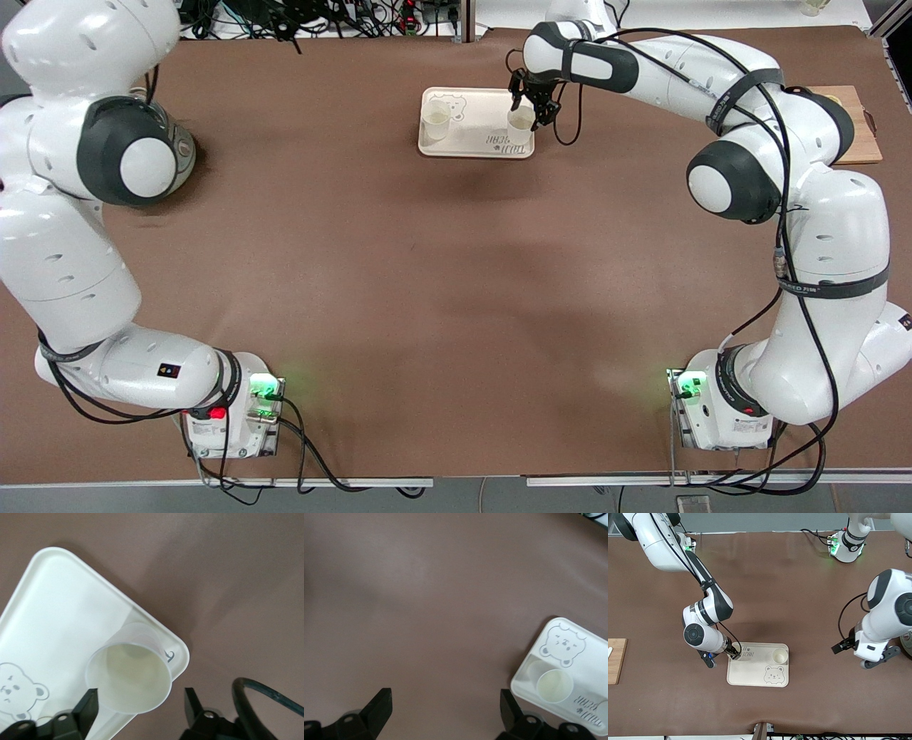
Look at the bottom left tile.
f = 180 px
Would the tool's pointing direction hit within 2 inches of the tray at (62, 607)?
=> No.
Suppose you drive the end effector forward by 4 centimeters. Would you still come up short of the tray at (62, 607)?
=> Yes.
